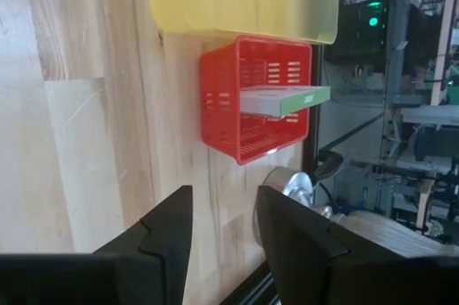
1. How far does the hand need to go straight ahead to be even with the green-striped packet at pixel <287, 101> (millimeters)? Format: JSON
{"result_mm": 153}
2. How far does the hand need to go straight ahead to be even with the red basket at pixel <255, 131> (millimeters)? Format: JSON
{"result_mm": 247}
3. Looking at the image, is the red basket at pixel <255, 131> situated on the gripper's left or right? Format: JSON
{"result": "right"}
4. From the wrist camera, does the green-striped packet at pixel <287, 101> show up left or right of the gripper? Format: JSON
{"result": "right"}
